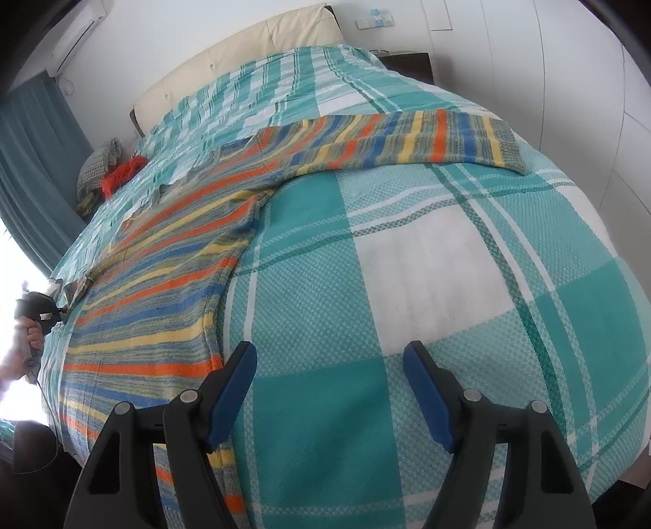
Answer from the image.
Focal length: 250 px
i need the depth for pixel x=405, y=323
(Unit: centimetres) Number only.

12.5

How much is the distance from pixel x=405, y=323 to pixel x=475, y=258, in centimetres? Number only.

5.8

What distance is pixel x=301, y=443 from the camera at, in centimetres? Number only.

10.5

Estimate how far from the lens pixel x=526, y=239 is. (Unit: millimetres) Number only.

121

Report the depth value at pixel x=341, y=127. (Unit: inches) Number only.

10.4

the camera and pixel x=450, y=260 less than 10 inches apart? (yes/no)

yes

